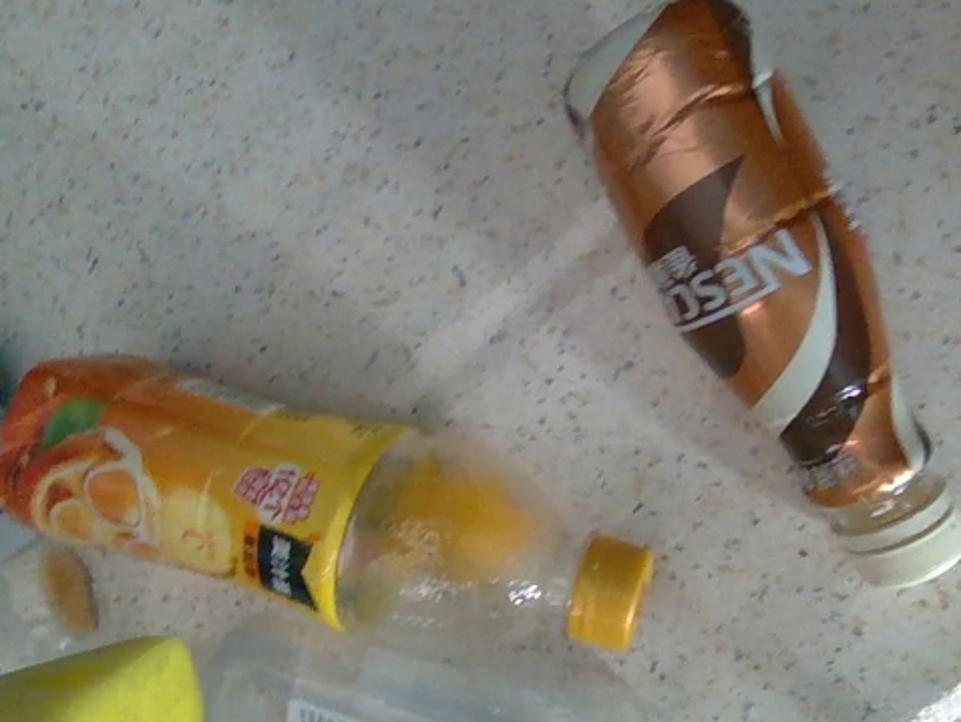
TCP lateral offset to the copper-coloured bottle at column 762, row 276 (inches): 1.7 right
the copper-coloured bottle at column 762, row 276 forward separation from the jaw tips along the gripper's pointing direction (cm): 11.6
